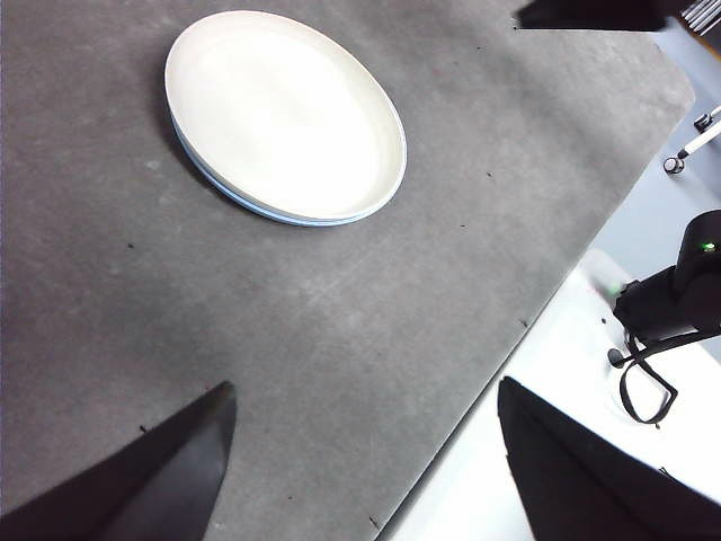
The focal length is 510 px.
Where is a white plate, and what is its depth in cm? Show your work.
Location: (284, 117)
Edge pixels: (172, 49), (398, 185)
Size in pixels = √((398 − 172)² + (185 − 49)²) = 264 px
True size ≈ 20.9 cm
Depth = focal length × true size / size in pixels = 510 × 20.9 / 264 = 40.4 cm
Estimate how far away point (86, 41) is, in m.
0.402
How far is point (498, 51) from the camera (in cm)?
62.9
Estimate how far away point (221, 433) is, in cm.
11.0
